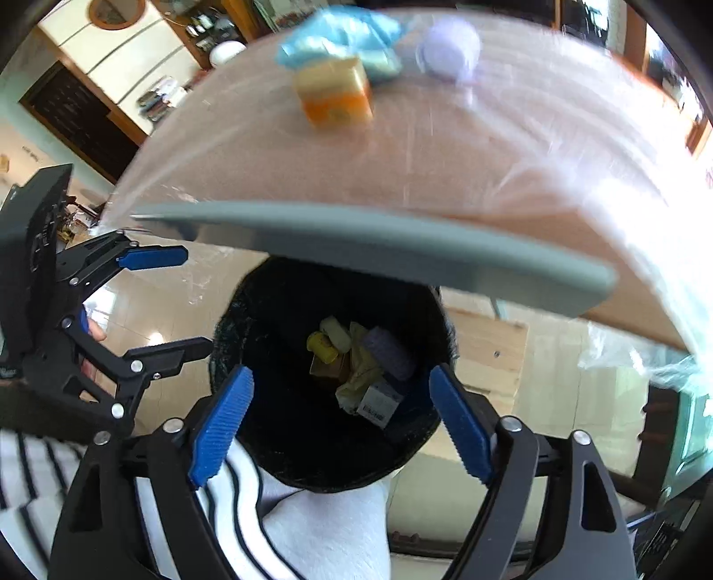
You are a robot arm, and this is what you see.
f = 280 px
How far is pixel (x=515, y=99) from me, looking through this camera? (Unit: cm)
12.1
camera to pixel (x=137, y=381) distance pls
(Unit: cm)
10.6
what is distance between pixel (x=282, y=315) and pixel (x=137, y=381)
(Unit: cm)
22.1
Please tell me the depth of pixel (x=252, y=295) as seen from the camera. (Unit: cm)
27.7
Is pixel (x=282, y=315) less than 10 centimeters out from the lens? True or false?
false
What's the depth to pixel (x=257, y=188)? (Unit: cm)
15.3
